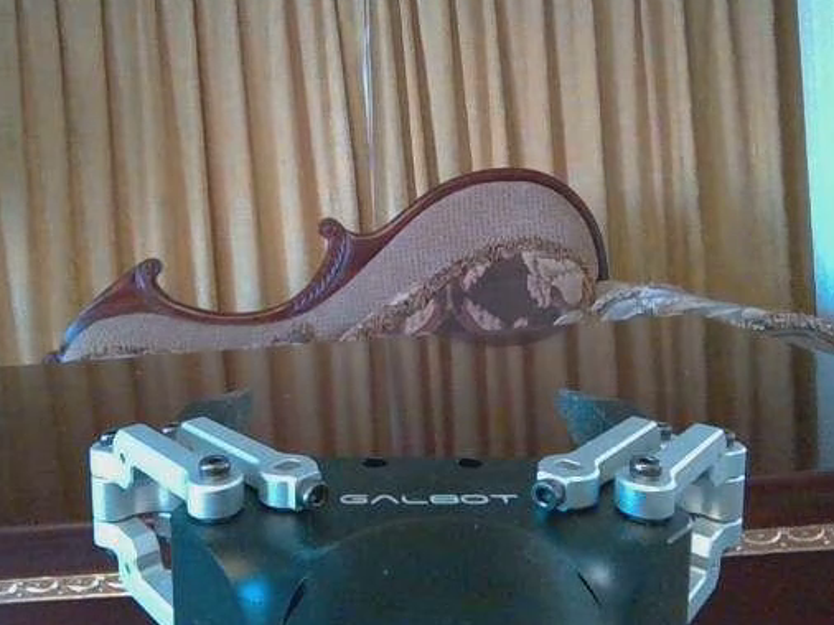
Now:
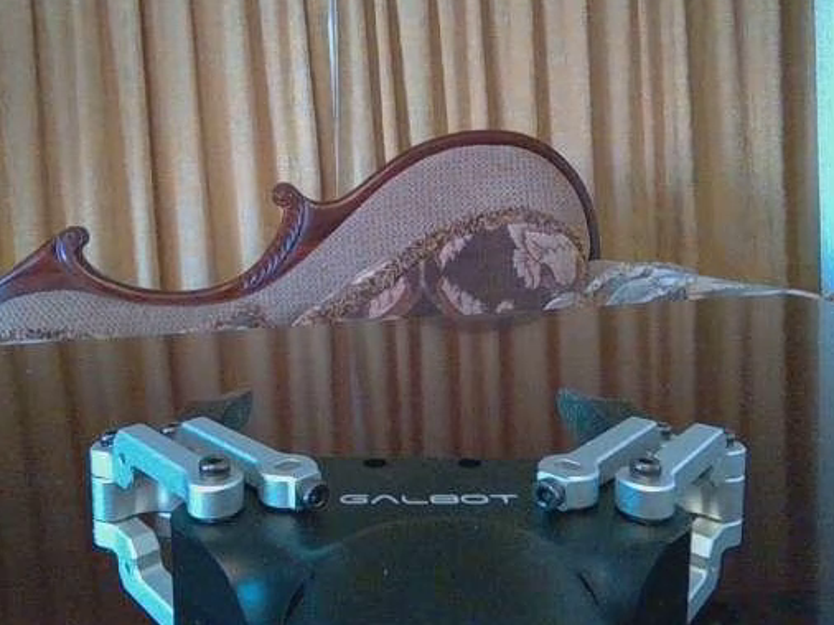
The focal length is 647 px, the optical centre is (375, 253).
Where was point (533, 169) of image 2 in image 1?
[545, 202]
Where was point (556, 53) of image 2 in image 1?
[569, 92]
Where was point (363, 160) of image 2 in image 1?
[396, 196]
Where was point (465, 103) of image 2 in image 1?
[487, 141]
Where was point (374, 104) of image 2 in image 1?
[405, 143]
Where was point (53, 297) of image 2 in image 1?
[134, 320]
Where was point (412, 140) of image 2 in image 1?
[440, 177]
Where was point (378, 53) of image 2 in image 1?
[408, 97]
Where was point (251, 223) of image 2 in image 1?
[297, 252]
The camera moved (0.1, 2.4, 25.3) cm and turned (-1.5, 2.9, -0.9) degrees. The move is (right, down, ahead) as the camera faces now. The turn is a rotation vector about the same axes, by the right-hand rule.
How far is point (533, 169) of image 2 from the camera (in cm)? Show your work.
Same point in image 1: (545, 202)
Lens distortion: small
With the camera's turn undone = (545, 202) rotated by (1.5, -2.9, 0.9) degrees = (512, 188)
Disparity in x = 512 - 533 = -21 px
Pixels from centre = 512 - 375 = 137 px
Depth = (focal length * move right - pixels from centre * move ahead) / disparity = (647 * 0.1 - 137 * 25.3) / (-21) = (64.7 - 3466.1) / (-21) = -3401.4 / (-21) = 162.0 cm
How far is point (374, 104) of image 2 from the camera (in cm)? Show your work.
Same point in image 1: (405, 143)
Lens distortion: small
With the camera's turn undone = (405, 143) rotated by (1.5, -2.9, 0.9) degrees = (374, 126)
Disparity in y = 126 - 104 = 22 px
Pixels from centre = 126 - 253 = -127 px
Depth = (focal length * move down - pixels from centre * move ahead) / disparity = (647 * 2.4 - (-127) * 25.3) / 22 = (1552.8 - (-3213.1)) / 22 = 4765.9 / 22 = 216.6 cm
